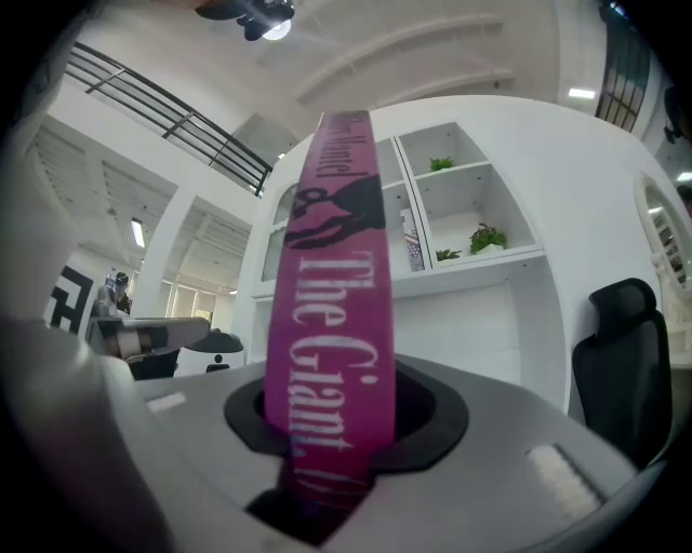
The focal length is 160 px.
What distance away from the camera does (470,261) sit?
32.0 centimetres

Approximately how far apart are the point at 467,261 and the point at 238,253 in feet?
10.75

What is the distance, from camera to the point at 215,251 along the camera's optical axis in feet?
8.29

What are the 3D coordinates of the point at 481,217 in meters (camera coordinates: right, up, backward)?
(0.528, 0.221, -0.527)

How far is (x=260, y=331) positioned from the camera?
62.9 centimetres

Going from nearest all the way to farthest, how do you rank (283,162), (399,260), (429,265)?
(429,265) → (399,260) → (283,162)

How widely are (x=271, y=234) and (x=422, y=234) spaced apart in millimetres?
646

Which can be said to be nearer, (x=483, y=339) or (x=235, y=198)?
(x=483, y=339)

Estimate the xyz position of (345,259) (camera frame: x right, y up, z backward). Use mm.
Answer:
(-1, 6, -72)

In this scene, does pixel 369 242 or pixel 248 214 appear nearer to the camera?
pixel 369 242

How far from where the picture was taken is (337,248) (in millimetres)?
74

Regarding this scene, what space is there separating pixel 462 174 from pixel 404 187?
0.631 ft

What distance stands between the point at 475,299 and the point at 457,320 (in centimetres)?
9.3

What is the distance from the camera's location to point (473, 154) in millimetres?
433

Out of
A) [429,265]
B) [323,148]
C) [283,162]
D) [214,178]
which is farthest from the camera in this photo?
[283,162]

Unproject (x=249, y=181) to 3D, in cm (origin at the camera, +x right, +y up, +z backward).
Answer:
(-154.0, 141.5, -211.1)

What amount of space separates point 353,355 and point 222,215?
7.472 feet

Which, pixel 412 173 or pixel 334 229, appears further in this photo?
pixel 412 173

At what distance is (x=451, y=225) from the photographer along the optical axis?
0.58 m

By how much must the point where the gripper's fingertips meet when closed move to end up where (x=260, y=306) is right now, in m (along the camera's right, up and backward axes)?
(-0.378, -0.091, -0.546)

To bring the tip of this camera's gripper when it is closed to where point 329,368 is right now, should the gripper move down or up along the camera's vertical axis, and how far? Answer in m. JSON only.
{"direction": "up", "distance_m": 0.017}

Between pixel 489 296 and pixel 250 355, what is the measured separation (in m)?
0.92

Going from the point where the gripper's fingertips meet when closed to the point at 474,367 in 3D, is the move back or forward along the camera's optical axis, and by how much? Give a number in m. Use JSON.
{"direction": "forward", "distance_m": 0.297}

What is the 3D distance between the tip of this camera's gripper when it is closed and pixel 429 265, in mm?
334

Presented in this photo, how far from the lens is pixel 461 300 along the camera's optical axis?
0.50 m

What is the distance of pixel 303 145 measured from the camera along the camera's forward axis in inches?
79.43

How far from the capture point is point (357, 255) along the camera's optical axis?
0.07 m
